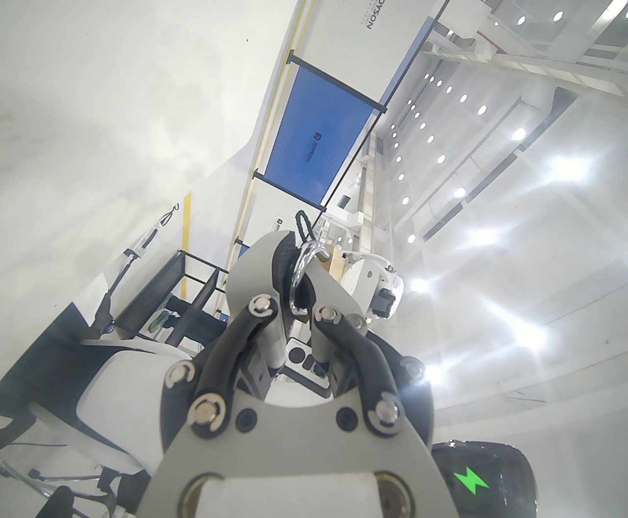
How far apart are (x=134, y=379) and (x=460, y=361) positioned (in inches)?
247.38

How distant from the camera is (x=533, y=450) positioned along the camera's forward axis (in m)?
3.59

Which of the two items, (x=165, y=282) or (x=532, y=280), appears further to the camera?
(x=532, y=280)

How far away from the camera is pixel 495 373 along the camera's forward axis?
14.760 ft

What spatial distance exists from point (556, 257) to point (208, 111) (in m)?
6.14

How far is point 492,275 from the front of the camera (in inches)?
195.69

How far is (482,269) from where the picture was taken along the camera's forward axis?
5.20 meters

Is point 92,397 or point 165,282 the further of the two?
point 165,282

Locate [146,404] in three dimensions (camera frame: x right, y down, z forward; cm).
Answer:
(-30.0, 27.7, 42.6)

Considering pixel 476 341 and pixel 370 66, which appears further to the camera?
pixel 476 341

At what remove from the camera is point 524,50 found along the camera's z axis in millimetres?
5255

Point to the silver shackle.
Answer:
[305,260]

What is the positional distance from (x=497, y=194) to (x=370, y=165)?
14.932ft

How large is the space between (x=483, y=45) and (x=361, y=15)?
7414 mm

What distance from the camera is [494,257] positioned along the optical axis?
502.2cm

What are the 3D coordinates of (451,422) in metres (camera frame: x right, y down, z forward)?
(3.132, 3.491, 4.792)

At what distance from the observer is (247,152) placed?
2.86 meters

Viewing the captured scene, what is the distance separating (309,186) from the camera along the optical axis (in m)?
3.37
